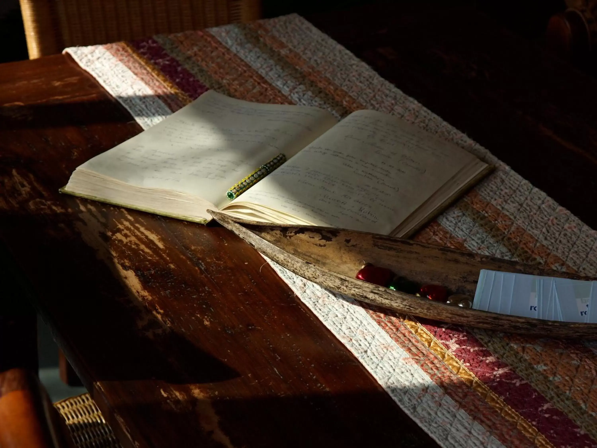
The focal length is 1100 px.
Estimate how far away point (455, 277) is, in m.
1.116
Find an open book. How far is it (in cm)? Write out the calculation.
Pixel: (294, 192)
Opposite edges: (85, 162), (488, 171)
Apparent span = sqrt((488 - 85)^2 + (171 - 162)^2) = 403 px
Real span ≈ 45.9 cm
Distance = focal length * real span / apparent span = 1100 * 45.9 / 403 = 125.3 cm
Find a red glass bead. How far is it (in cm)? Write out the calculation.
Pixel: (375, 275)
Opposite edges: (357, 272), (393, 278)
Apparent span = sqrt((393 - 357)^2 + (278 - 272)^2) = 36 px
Real span ≈ 3.7 cm
Distance = focal length * real span / apparent span = 1100 * 3.7 / 36 = 113.1 cm
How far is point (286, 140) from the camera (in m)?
1.296
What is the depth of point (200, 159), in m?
1.272
